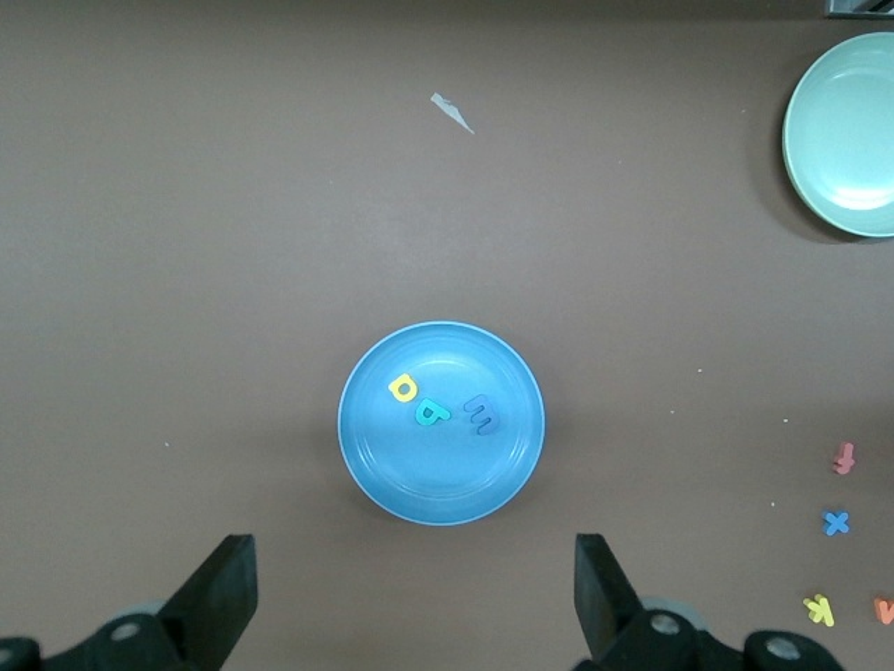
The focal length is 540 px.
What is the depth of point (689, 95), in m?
0.536
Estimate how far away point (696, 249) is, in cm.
54.5
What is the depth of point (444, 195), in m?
0.530
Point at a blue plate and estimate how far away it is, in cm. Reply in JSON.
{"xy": [442, 420], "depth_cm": 53.5}
